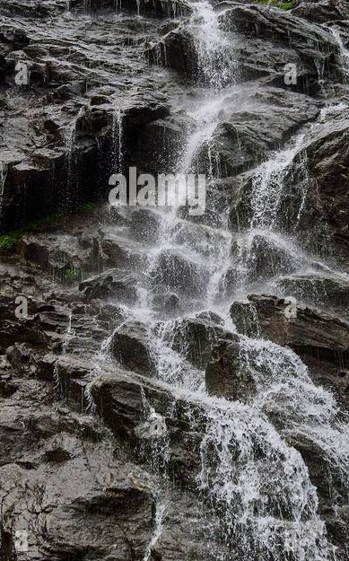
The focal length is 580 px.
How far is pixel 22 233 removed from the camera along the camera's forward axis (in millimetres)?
14368

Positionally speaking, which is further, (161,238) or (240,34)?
(240,34)

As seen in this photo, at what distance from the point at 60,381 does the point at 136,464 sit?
6.67 ft

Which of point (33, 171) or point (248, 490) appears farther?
point (33, 171)

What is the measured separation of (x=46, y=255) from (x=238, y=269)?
4521 millimetres

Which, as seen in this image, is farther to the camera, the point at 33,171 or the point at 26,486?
the point at 33,171

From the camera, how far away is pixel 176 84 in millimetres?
18503

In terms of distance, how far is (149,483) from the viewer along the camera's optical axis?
8.55m

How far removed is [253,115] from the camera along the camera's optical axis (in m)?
16.6

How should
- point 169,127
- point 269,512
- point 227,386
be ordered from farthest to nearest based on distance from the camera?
1. point 169,127
2. point 227,386
3. point 269,512

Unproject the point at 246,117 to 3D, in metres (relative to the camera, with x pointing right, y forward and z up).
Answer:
(2.08, 16.54, 4.79)

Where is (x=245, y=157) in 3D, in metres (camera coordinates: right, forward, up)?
(1.91, 15.45, 3.36)

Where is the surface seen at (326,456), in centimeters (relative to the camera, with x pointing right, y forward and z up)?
(219, 870, -253)

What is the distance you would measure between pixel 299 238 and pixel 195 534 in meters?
7.64

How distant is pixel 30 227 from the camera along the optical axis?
14.6 m

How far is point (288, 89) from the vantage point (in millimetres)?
18293

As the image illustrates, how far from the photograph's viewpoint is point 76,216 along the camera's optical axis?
15.2 meters

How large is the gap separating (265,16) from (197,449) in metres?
16.9

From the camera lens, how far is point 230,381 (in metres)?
10.0

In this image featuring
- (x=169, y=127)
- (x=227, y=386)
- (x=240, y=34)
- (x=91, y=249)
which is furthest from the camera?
(x=240, y=34)

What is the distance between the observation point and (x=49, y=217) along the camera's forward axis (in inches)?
589

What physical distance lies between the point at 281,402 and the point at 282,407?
111 mm

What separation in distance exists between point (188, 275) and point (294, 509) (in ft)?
19.4
